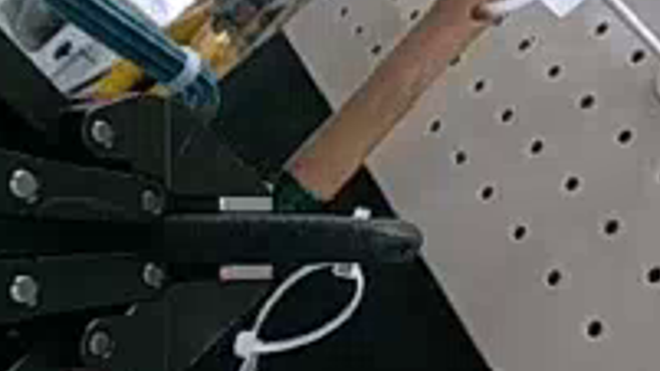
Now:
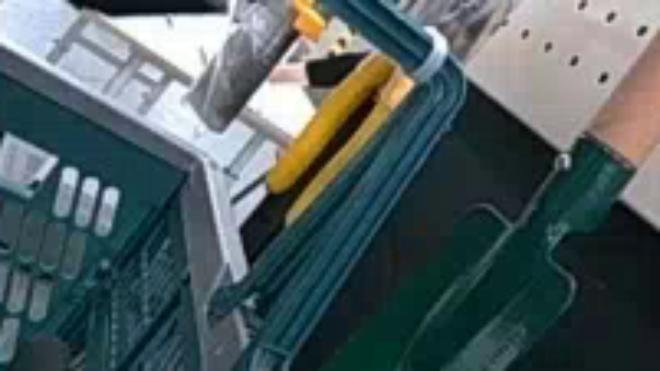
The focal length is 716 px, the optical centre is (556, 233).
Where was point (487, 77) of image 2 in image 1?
[303, 44]
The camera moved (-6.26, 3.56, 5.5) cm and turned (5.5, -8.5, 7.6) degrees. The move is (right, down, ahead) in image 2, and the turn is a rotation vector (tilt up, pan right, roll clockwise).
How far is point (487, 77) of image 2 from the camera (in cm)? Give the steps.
In image 1: (303, 44)
Lens distortion: small
Without the rotation = (303, 44) rotated by (-5.5, 8.5, -7.6) degrees = (404, 148)
Shift in x = 404 − 487 = -83 px
Pixels from centre = 404 − 556 = -152 px
Depth = (focal length × move right − pixels from centre × move ahead) / shift = (716 × (-6.26) − (-152) × 5.5) / (-83) = (-4482.16 − (-836)) / (-83) = -3646.16 / (-83) = 43.9 cm
